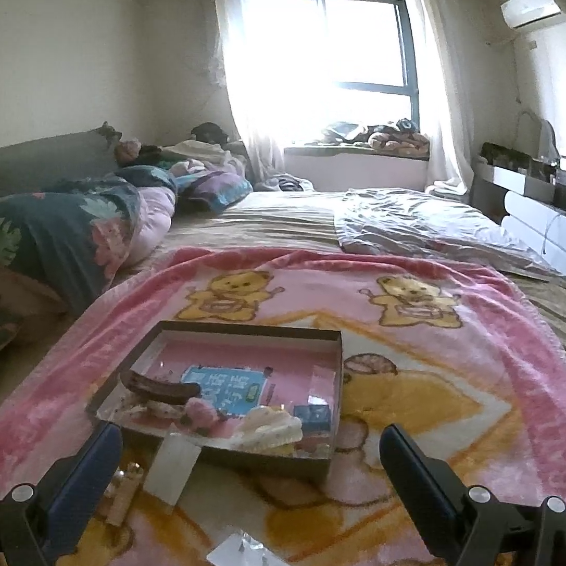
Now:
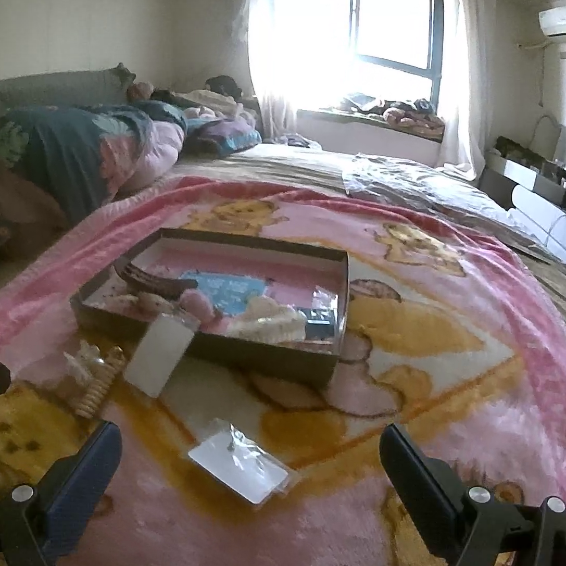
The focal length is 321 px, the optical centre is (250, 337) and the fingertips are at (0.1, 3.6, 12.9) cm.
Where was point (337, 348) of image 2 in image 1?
[333, 440]
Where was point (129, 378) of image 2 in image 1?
[148, 489]
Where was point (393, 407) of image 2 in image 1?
[387, 492]
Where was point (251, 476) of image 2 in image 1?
out of view
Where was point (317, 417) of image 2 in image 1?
[316, 511]
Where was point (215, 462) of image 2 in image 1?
[229, 563]
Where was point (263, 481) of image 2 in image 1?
out of view
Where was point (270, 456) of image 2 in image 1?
[275, 553]
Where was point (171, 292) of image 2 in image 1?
[176, 396]
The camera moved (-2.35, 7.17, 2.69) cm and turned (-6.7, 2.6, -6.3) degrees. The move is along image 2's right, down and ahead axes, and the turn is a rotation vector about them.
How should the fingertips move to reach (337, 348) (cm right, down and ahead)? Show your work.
Match in image 1: (333, 440)
Lens distortion: too large to triangulate
Depth ≈ 28.2 cm
Right of the camera ≈ 7.8 cm
Down from the camera ≈ 1.0 cm
From the fingertips = (right, down, depth) − fingertips = (7.8, 1.0, 28.2) − (0.1, 3.6, 12.9) = (7.7, -2.6, 15.3) cm
Between the fingers? no
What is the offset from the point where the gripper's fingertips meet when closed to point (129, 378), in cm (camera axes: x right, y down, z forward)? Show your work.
Match in image 1: (148, 489)
Lens distortion: too large to triangulate
Depth ≈ 27.3 cm
Right of the camera ≈ -10.9 cm
Down from the camera ≈ 3.6 cm
From the fingertips = (right, down, depth) − fingertips = (-10.9, 3.6, 27.3) − (0.1, 3.6, 12.9) = (-11.0, 0.0, 14.4) cm
Between the fingers? no
